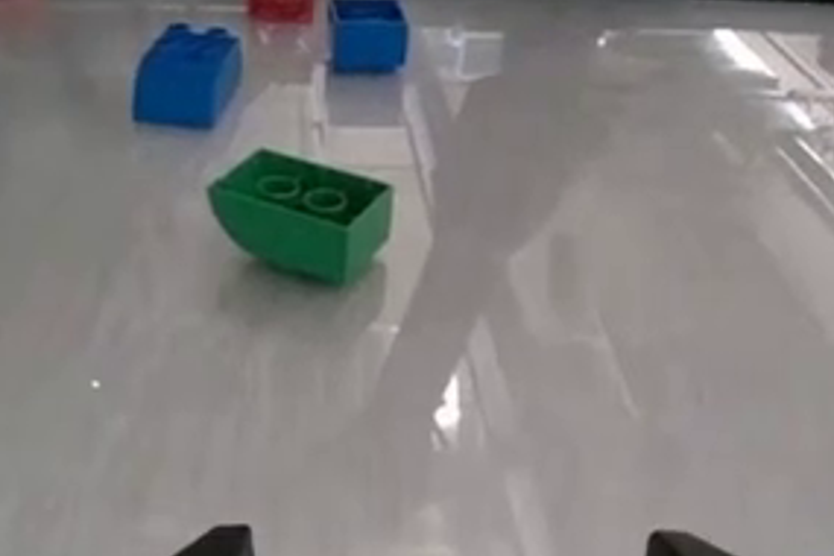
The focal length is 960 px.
In the real world, the longest dimension of the green block is about 5 centimetres.
Seen from the camera, the green block lies at a depth of 28 centimetres.
